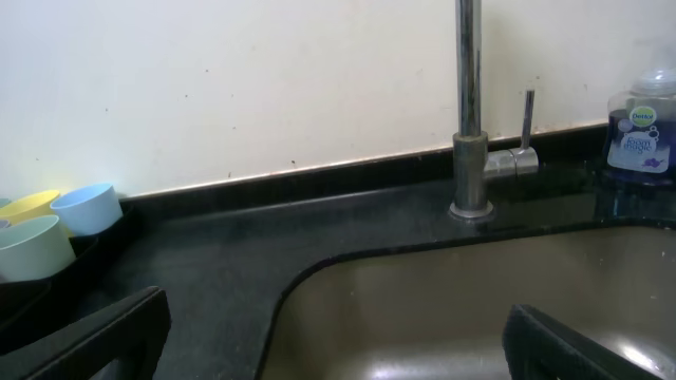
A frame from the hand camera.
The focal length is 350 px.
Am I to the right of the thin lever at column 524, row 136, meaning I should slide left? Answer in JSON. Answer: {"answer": false}
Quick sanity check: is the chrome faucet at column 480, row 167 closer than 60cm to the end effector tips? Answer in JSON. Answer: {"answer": true}
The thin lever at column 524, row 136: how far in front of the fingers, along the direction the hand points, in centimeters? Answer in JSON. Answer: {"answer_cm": 30.8}
